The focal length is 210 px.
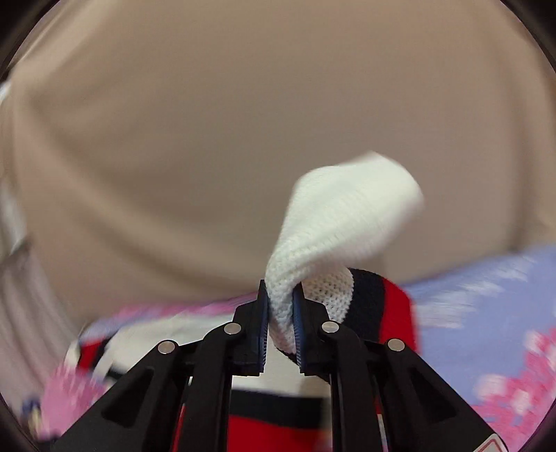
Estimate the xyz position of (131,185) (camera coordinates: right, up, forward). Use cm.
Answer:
(-19.2, 6.6, 23.3)

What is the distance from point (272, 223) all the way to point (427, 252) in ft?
0.718

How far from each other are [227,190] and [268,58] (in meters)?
0.150

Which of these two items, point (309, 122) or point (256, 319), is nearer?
point (256, 319)

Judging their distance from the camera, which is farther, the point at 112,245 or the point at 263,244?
the point at 112,245

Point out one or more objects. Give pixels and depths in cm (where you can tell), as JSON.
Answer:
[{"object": "white knit garment", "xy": [342, 216]}, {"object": "beige curtain", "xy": [208, 122], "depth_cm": 19.1}]

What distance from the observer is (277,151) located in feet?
0.673

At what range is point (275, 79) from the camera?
0.168 m

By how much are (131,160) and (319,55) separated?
24.5 cm

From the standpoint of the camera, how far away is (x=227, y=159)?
212 millimetres

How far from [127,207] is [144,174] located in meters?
0.066

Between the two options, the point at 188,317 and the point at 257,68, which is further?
the point at 188,317

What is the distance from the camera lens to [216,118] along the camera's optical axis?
189mm

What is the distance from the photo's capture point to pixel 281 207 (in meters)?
0.241

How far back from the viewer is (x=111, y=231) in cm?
29.4

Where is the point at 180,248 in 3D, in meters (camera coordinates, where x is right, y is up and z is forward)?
(-0.139, -0.018, 0.288)

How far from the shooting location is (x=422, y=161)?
0.625ft

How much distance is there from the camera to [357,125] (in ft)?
0.600
